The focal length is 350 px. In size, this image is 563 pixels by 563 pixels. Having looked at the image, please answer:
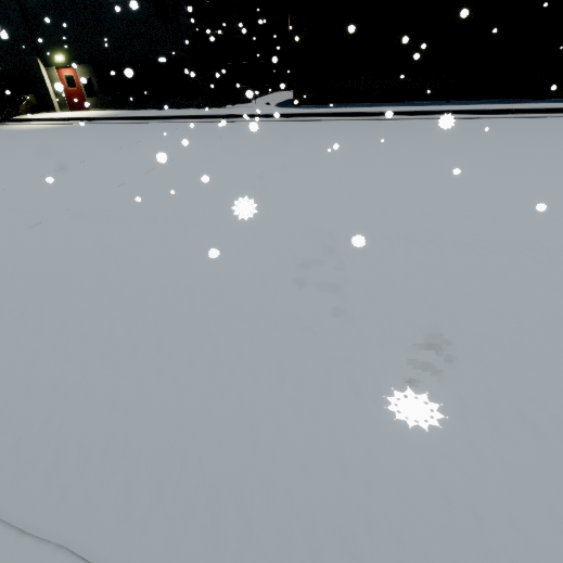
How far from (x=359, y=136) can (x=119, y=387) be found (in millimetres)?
10501

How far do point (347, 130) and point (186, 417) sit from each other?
11.5 metres

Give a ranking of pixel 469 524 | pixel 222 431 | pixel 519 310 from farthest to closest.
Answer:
1. pixel 519 310
2. pixel 222 431
3. pixel 469 524

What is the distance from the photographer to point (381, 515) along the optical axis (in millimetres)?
2212

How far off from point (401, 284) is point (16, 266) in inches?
215

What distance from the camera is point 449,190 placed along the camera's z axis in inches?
258

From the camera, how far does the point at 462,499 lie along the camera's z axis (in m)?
2.25

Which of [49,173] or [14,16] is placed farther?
[14,16]

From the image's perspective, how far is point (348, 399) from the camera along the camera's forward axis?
2.89 m

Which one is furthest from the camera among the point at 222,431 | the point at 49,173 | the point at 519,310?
the point at 49,173

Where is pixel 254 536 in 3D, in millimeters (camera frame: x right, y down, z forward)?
(-161, 1495, 2167)

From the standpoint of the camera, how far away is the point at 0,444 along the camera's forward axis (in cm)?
278

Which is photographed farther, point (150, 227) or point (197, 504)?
point (150, 227)

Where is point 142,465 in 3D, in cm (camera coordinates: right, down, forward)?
(-98, 129, 256)

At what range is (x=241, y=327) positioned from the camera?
12.2 ft

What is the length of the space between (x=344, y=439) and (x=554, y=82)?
670 inches

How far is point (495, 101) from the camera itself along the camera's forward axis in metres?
13.6

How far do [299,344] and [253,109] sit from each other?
1582cm

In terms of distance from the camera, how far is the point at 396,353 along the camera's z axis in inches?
128

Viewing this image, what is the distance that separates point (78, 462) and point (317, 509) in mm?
1721

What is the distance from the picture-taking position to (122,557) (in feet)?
6.99

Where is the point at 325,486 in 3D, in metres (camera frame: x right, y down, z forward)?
(0.29, 1.32, 2.36)

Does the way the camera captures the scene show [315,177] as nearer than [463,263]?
No
